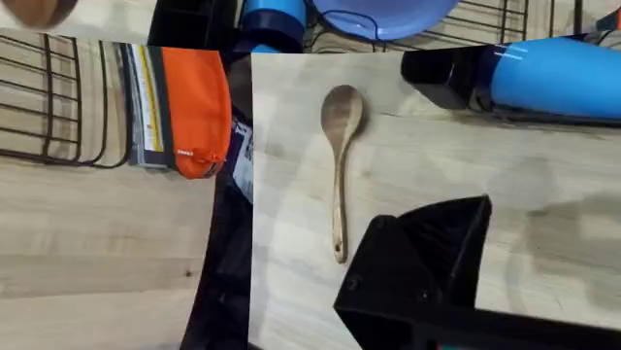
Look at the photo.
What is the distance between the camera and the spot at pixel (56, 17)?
That's 44.4 cm.
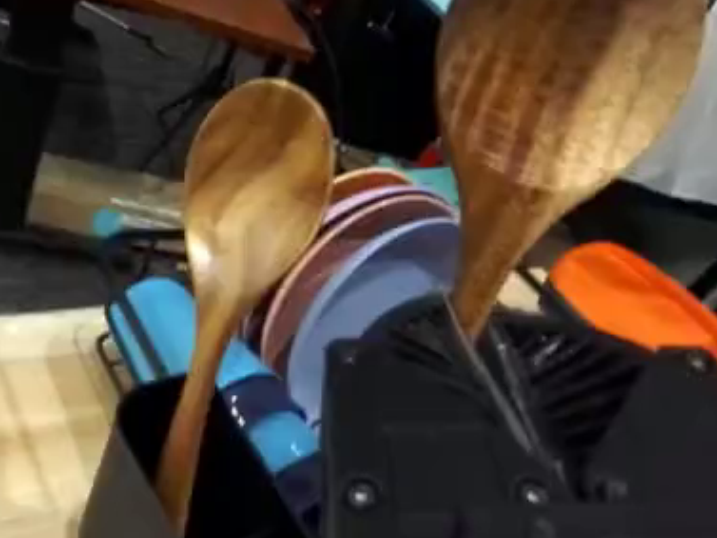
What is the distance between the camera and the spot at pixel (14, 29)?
That's 131.2 cm.
